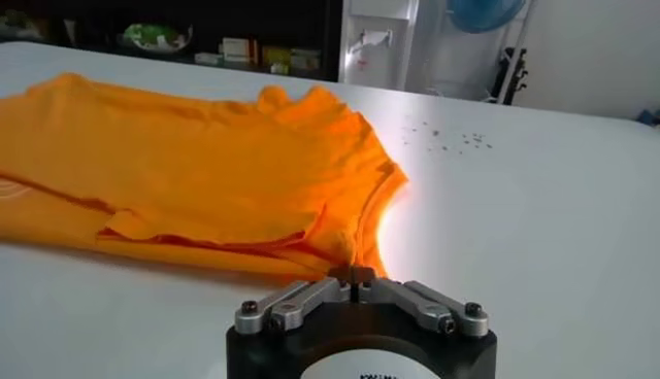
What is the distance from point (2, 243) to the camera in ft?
0.864

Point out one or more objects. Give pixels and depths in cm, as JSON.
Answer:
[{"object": "T-shirt", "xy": [205, 165], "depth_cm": 34.5}]

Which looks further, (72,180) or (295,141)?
(295,141)

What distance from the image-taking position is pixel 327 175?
341 mm

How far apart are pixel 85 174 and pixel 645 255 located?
50.5 cm

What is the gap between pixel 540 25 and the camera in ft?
5.080

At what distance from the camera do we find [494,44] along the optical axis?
5.313 feet

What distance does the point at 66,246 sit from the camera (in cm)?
26.4

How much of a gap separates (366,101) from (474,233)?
1.013ft

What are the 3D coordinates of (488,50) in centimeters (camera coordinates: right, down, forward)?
(74.7, -68.9, 164.1)

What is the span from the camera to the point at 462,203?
13.39 inches

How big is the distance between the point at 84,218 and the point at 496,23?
1421 millimetres

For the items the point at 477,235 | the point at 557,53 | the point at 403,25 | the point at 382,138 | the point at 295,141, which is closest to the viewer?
the point at 477,235

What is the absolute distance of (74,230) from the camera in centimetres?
26.6

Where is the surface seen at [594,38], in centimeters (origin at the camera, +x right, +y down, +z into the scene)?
(118.4, -70.3, 153.9)

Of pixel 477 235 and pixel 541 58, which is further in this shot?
pixel 541 58

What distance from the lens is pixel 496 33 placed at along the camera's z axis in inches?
62.77

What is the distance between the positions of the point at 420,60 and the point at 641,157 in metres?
1.365
